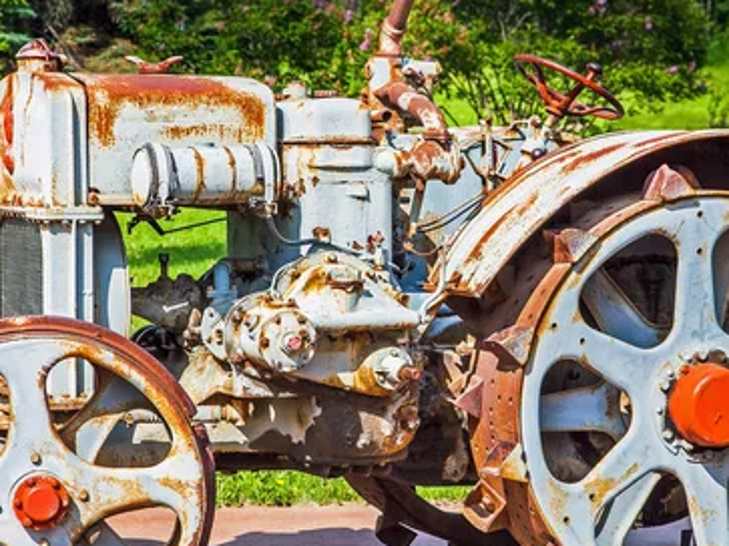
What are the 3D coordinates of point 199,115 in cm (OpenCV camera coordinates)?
(-51, -49, 645)

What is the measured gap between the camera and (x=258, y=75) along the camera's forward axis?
18.5 m

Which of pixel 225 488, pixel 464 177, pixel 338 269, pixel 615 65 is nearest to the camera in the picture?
pixel 338 269

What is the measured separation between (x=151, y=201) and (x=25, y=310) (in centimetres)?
63

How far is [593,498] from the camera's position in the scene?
6.10m

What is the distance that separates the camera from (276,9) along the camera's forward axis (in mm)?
18922

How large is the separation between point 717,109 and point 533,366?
26.1 m

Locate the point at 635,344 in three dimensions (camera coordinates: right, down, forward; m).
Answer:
(0.85, 0.22, 6.48)

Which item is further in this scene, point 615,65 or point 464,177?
point 615,65

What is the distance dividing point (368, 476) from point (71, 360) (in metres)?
1.32

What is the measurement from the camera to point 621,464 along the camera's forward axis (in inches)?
242

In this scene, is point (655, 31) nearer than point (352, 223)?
No

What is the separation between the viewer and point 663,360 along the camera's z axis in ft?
20.4

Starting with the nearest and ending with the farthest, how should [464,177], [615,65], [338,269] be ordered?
1. [338,269]
2. [464,177]
3. [615,65]

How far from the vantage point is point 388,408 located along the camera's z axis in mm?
6267

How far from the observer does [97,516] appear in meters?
5.79

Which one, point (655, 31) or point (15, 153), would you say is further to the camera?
point (655, 31)

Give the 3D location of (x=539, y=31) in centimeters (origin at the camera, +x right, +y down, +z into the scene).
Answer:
(160, -221, 1897)

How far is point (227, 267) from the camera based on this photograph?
21.9 ft

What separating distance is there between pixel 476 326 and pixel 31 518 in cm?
157

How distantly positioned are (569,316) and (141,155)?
4.50ft

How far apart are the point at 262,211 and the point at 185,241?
14.2 metres

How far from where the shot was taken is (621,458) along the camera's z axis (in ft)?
20.1
